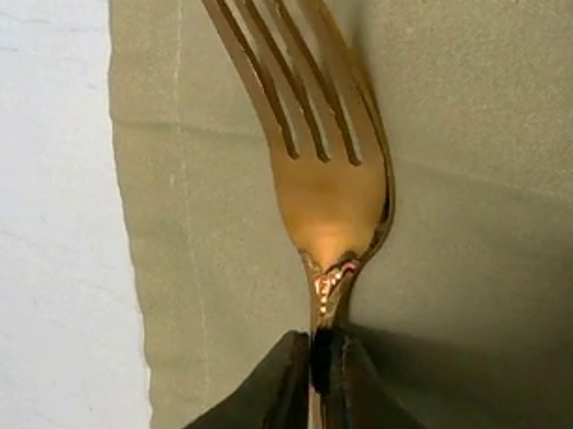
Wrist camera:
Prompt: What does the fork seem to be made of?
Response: The fork seems to be made of shiny metal.

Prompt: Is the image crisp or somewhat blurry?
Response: Somewhat blurry

Prompt: For this photo, is the placemat near (502, 90) or the surface at (210, 182) closer to the camera?
Response: the placemat near (502, 90)

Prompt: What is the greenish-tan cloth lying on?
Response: The cloth is lying on a white surface.

